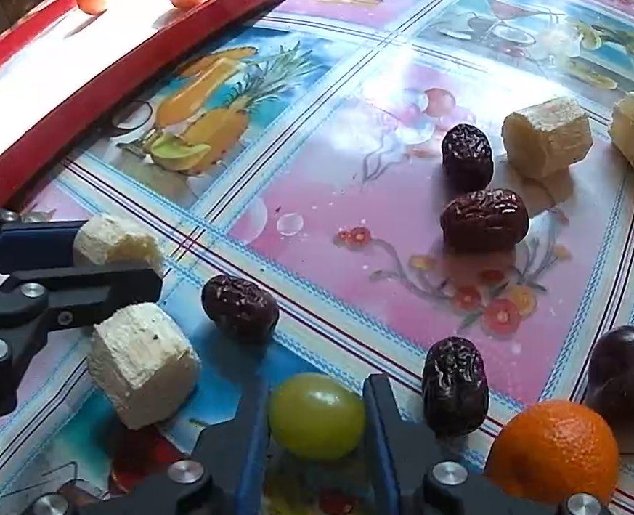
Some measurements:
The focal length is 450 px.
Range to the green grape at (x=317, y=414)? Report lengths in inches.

It's 4.1 inches away.

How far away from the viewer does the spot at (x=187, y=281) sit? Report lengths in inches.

About 6.2 inches.

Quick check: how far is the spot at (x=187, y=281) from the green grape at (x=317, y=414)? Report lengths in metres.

Estimated: 0.078 metres.

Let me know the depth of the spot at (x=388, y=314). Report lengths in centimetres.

Its depth is about 13.9 centimetres.

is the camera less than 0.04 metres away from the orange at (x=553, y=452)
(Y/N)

N

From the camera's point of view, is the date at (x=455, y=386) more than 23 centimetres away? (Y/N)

N

